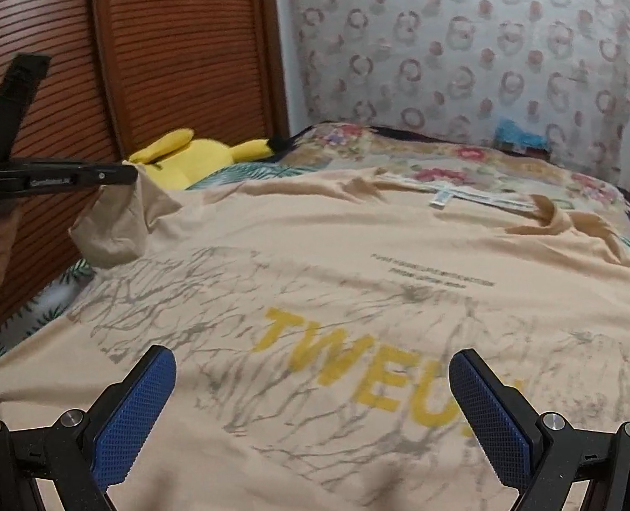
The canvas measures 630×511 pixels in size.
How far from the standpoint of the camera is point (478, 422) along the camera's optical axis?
8.1cm

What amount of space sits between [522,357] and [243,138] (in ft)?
4.037

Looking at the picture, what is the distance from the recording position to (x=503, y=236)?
27.2cm

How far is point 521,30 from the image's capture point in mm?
1277

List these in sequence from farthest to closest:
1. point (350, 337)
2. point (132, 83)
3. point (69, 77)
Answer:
point (132, 83), point (69, 77), point (350, 337)

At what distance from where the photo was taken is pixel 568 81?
127.5 cm

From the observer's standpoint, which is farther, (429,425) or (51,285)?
(51,285)

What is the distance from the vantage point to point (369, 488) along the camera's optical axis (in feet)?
0.420

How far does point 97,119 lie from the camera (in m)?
0.693

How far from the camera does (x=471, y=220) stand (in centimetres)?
31.0

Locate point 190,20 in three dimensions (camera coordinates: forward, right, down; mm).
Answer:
(811, -397, -755)

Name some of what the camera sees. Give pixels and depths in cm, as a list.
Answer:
- peach-beige T-shirt (375,328): 21.4 cm

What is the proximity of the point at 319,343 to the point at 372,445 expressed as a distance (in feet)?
0.254

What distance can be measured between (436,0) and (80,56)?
6.012 feet

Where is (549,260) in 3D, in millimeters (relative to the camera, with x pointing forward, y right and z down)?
(245, 211, 5)

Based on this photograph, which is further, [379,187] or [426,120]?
[426,120]

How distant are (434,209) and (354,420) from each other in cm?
24.7

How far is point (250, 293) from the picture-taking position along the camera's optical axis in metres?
0.254
